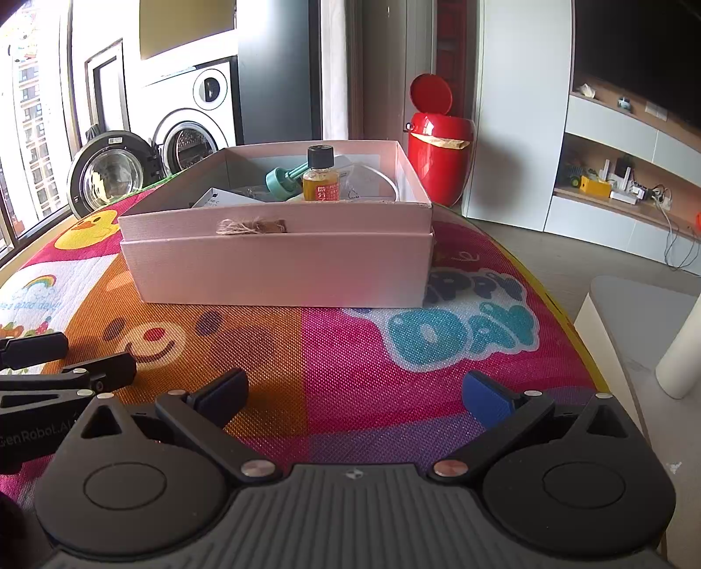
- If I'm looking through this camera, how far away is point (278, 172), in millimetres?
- Roughly 276 millimetres from the viewpoint.
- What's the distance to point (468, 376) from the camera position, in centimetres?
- 13.5 centimetres.
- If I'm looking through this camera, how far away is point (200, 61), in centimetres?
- Maybe 100.8 centimetres.
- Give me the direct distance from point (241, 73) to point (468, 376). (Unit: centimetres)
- 133.4 centimetres
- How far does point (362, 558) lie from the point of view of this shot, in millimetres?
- The depth is 34 millimetres.
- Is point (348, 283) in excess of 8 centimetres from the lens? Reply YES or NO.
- YES
